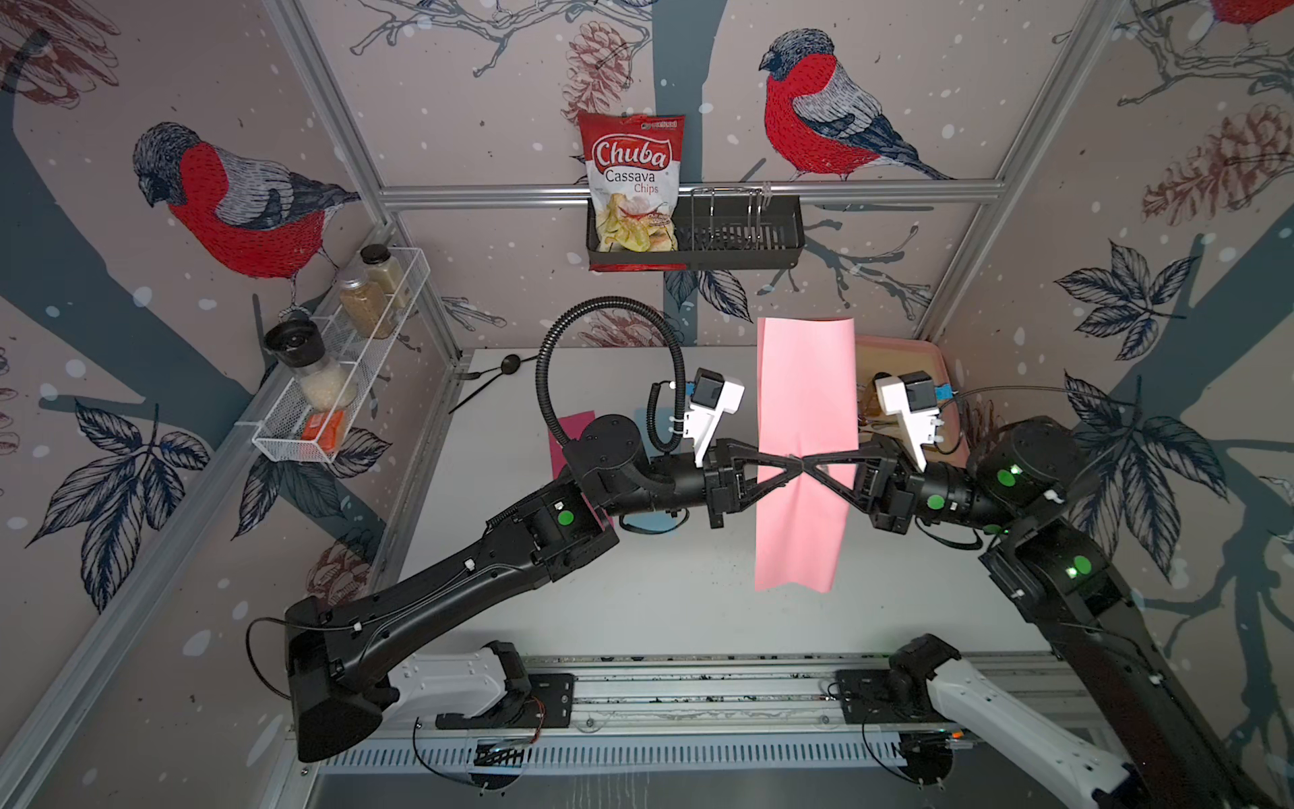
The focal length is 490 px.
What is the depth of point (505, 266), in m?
1.10
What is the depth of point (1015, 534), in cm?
43.7
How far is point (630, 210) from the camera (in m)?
0.86
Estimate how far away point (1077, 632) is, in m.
0.41
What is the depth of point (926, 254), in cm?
111.4
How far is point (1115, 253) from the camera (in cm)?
73.2
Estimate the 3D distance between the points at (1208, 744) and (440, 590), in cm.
63.1
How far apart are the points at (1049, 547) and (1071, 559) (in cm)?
1.6
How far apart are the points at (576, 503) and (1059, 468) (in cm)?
42.6
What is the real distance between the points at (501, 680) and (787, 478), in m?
0.45
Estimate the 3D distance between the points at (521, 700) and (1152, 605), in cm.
88.3
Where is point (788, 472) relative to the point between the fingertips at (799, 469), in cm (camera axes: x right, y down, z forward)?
-1.2, 0.3, -0.1
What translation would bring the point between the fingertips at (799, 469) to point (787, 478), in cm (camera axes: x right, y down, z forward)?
-1.2, 1.0, 0.2
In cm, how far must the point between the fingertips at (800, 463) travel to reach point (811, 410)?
6.4
